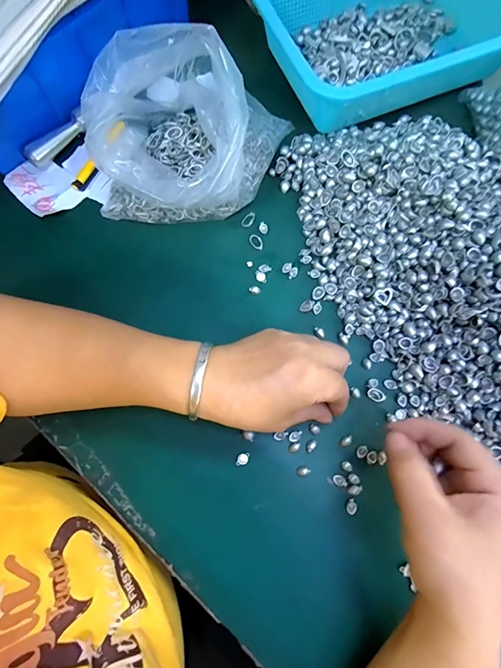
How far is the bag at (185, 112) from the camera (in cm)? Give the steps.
Opposite edges: (84, 126), (292, 126)
Physical span ≈ 18.5 cm
Apparent span = 292 - 84 = 208 px
Focal length ≈ 360 px
Distance = focal length · physical span / apparent span = 360 · 18.5 / 208 = 32.0 cm
